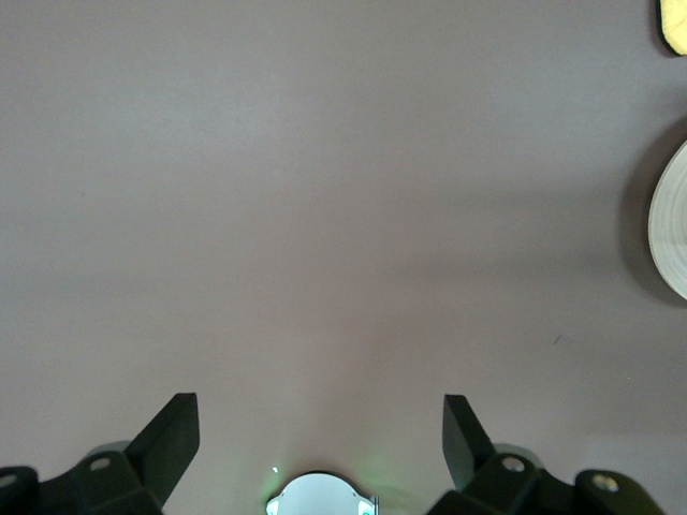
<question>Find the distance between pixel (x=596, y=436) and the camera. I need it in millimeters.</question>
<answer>688</answer>
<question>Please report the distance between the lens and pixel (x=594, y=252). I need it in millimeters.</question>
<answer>607</answer>
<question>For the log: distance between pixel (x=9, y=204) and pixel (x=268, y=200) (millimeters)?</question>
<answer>387</answer>
